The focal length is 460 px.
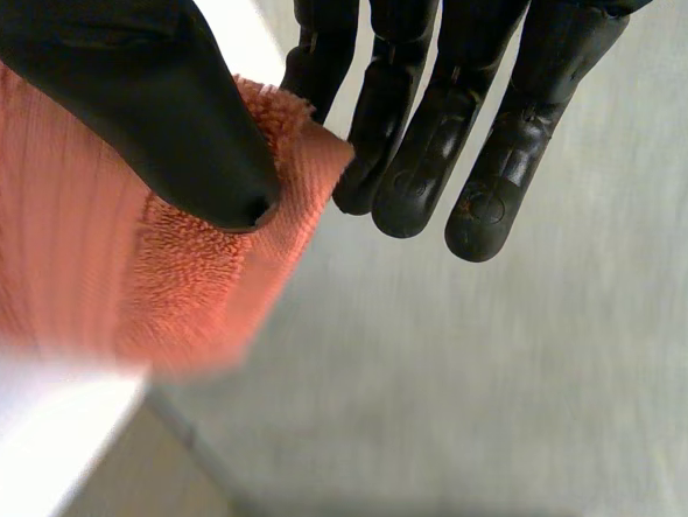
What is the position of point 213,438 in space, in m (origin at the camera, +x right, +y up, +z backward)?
(-0.345, -0.477, -1.219)

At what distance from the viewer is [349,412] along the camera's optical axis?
1.022m

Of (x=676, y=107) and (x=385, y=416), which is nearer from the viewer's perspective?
(x=676, y=107)

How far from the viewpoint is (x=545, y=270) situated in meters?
0.724

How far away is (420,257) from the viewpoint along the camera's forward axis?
0.753 m

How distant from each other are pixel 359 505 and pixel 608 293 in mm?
880

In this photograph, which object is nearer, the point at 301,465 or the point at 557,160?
the point at 557,160

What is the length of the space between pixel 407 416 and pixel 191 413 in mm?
566

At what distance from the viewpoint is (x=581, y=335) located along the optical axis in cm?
77.8

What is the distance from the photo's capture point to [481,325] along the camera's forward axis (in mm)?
807

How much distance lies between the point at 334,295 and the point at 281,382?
298mm

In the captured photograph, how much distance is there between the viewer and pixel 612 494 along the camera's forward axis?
990 millimetres

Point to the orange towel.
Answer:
(72, 265)

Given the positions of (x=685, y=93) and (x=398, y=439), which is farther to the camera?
(x=398, y=439)

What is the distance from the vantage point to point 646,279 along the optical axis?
69.9 cm

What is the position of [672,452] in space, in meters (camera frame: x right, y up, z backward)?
(0.624, -0.368, -0.886)

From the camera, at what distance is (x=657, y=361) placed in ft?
2.546

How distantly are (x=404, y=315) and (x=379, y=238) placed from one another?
16.5 centimetres
